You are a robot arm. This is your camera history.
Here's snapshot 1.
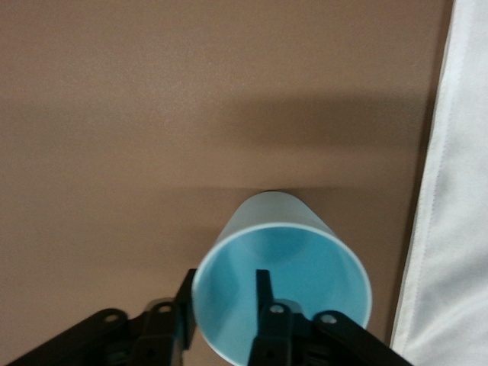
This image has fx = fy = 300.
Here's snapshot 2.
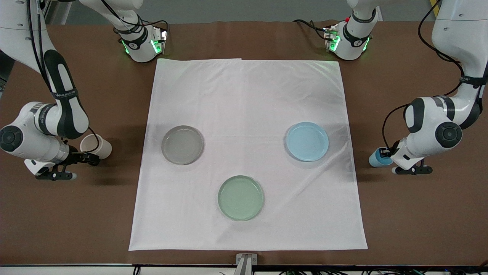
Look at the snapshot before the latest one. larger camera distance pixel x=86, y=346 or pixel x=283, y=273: pixel x=283, y=273
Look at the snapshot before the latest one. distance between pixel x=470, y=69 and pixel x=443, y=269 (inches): 5
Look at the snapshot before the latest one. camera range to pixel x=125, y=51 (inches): 7
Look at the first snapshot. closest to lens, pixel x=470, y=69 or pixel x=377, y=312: pixel x=470, y=69
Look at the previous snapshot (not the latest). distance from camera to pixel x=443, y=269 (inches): 8
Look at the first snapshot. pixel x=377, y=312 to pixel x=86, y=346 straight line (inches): 8
